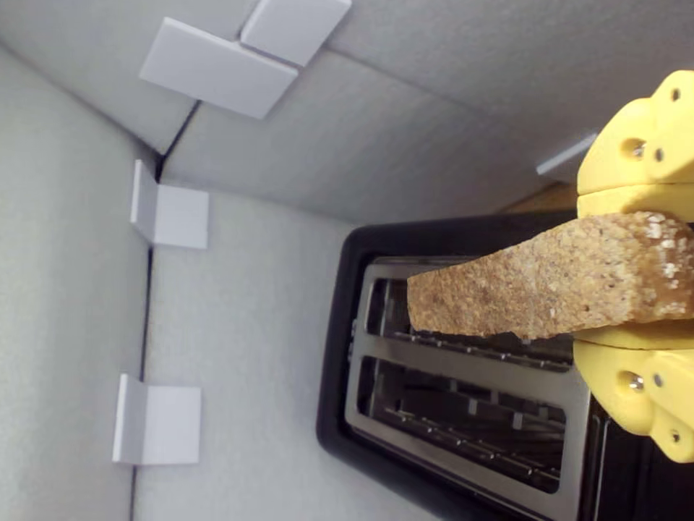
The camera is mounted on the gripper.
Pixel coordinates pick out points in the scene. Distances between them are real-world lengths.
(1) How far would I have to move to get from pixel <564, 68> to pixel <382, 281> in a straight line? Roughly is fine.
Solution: About 0.24 meters.
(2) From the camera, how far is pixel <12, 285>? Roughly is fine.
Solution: About 0.39 meters.
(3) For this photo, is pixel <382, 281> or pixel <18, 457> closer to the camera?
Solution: Pixel <18, 457>.
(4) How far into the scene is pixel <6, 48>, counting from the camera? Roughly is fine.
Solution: About 0.45 meters.
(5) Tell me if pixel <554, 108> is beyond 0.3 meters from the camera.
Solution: Yep.
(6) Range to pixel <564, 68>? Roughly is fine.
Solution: About 0.49 meters.
